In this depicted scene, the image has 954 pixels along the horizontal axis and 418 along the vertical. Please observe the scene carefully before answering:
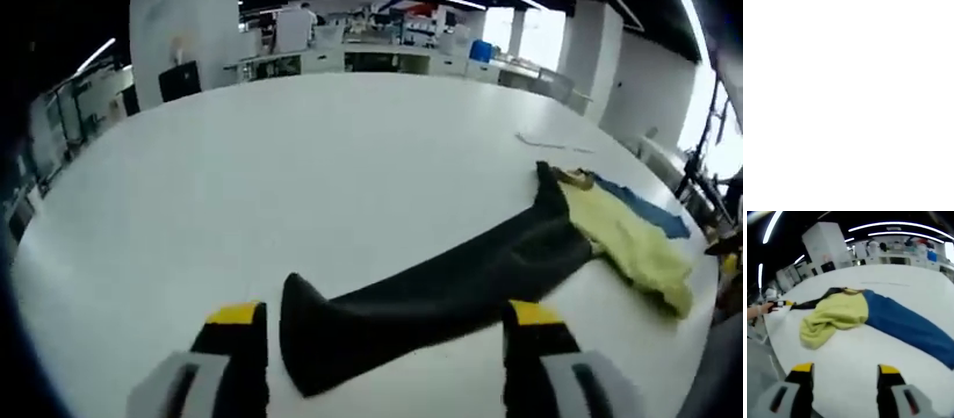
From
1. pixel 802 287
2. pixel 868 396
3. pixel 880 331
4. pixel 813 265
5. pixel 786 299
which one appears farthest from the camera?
pixel 813 265

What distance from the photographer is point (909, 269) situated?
60.5cm

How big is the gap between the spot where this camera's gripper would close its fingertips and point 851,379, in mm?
69

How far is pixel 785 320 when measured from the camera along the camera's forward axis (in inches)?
17.62

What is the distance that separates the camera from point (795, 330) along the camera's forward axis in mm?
335

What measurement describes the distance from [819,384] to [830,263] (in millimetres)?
2839

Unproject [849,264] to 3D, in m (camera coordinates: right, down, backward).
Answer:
(-0.008, -1.753, -2.838)

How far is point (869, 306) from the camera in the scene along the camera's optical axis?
316 mm

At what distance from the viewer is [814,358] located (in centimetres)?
20.8

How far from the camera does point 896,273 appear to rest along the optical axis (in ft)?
1.83

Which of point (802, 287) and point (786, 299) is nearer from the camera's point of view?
point (786, 299)

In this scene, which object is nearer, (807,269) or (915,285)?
(915,285)

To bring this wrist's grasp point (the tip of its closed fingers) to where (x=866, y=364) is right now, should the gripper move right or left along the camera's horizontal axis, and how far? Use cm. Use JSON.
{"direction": "right", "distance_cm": 3.4}

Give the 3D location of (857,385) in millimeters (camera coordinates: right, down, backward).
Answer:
(16, 137, -136)

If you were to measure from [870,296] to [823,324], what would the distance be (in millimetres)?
222

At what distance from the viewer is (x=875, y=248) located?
1843mm

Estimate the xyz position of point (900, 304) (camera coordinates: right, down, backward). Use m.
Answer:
(0.175, -0.038, -0.284)

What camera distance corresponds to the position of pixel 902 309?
26.1 centimetres

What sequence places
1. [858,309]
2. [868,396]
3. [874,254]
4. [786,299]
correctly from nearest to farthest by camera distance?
[868,396], [858,309], [786,299], [874,254]

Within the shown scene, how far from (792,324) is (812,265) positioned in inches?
125.52

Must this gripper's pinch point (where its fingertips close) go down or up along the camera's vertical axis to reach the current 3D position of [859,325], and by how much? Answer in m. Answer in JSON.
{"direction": "up", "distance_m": 0.034}

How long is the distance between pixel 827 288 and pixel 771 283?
5473 millimetres

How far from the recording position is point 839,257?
8.200 feet

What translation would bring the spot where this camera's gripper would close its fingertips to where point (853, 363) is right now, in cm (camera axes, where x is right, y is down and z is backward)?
(0.7, 4.0, -5.5)

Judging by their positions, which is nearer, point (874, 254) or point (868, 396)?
point (868, 396)

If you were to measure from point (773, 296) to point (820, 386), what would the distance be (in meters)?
0.54

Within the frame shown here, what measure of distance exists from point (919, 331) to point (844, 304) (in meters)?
0.27
